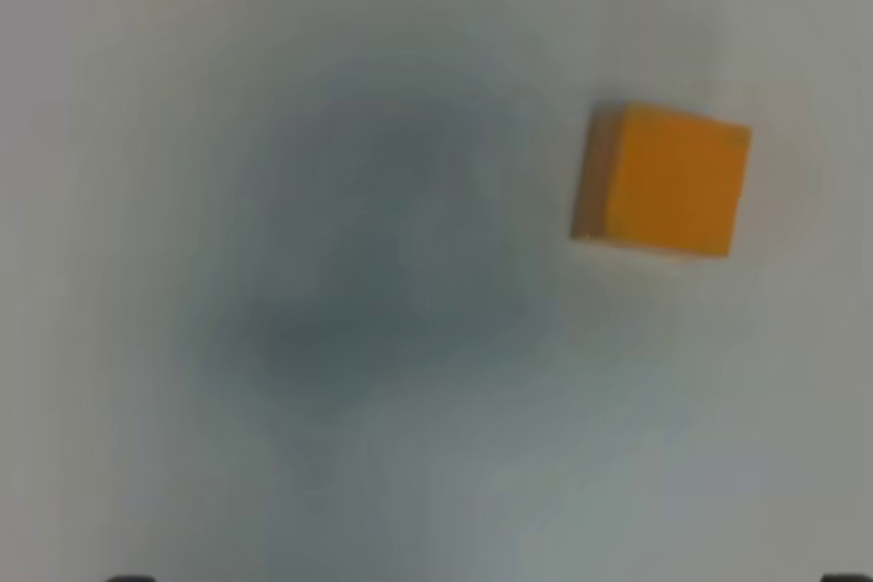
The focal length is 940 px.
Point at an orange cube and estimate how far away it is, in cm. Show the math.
Position in the image: (663, 177)
Opposite edges: (582, 166), (741, 193)
Span in pixels = sqrt((741 - 582)^2 + (193 - 166)^2) = 161 px
Real span ≈ 5.4 cm
Distance from the camera = focal length * real span / span in pixels = 940 * 5.4 / 161 = 31.5 cm
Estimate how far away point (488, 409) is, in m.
0.326
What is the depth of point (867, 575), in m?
0.354
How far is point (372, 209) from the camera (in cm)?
31.6
